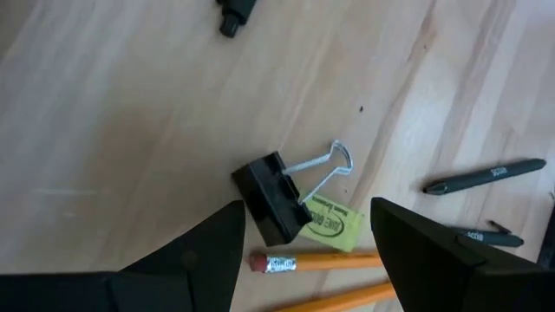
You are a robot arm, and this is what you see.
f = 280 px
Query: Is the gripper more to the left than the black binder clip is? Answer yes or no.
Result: No
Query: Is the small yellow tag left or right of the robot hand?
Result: Right, that's it.
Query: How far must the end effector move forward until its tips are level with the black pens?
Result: 0.07 m or so.
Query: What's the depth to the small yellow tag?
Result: Its depth is about 0.13 m.
